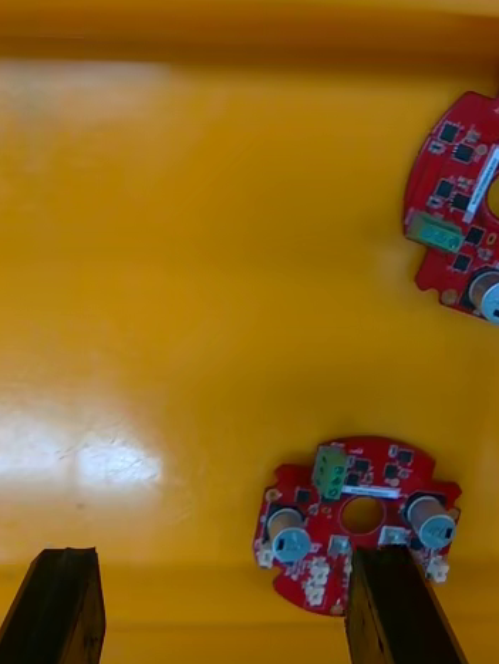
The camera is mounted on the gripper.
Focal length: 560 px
Q: How do the point at 314,472 and the point at 245,128 compare, which is closer to the camera?
A: The point at 245,128.
Q: How do the point at 337,223 and the point at 425,440 compare, which is closer to the camera?
A: The point at 337,223.
Q: How far back from the lens is the point at 292,304 (millimetres)?
A: 217 millimeters.
